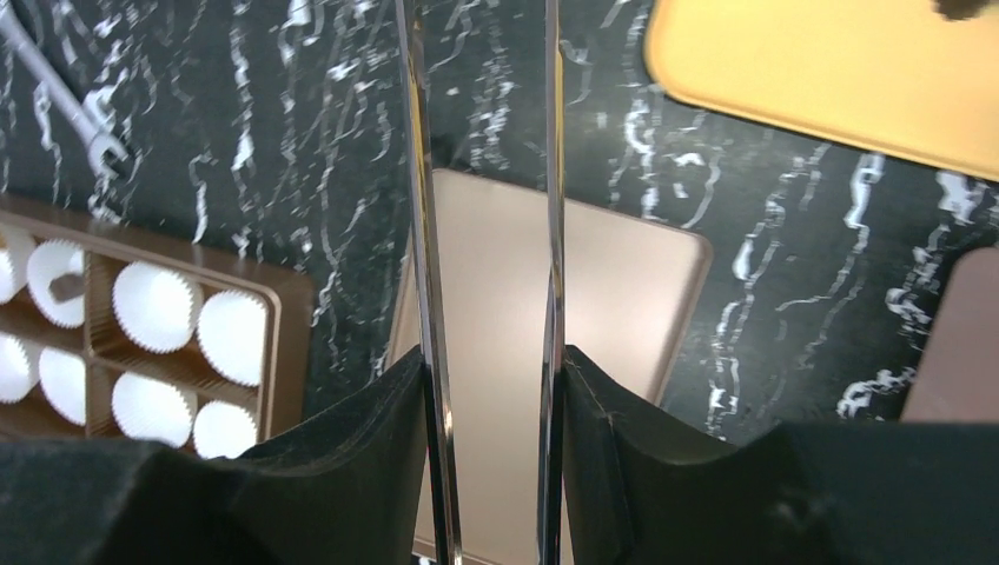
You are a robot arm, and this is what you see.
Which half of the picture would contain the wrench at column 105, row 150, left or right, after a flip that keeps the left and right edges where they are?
left
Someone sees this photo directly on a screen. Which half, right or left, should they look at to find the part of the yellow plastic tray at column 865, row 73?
right
